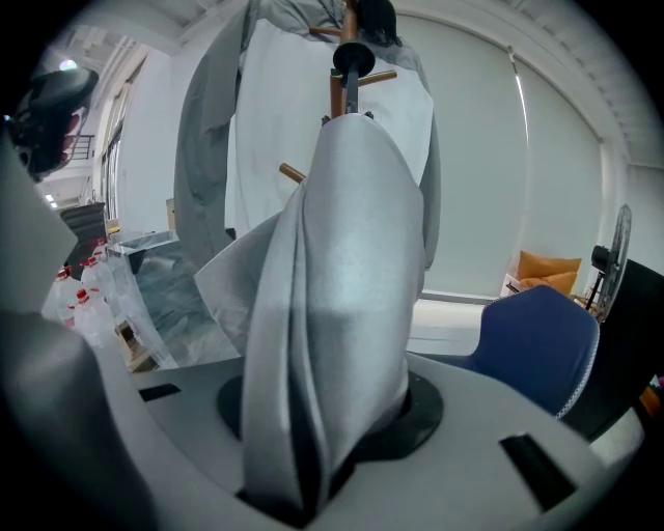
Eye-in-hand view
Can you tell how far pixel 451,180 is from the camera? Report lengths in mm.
674 millimeters or so.

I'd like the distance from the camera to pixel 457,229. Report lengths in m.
Depth: 0.761 meters.

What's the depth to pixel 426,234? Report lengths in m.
The camera is 0.340 meters from pixel 426,234.

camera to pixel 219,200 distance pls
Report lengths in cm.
Somewhere near 22.2 centimeters.

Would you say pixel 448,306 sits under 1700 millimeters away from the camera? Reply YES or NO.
YES.

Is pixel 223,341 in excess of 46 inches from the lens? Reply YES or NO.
NO.

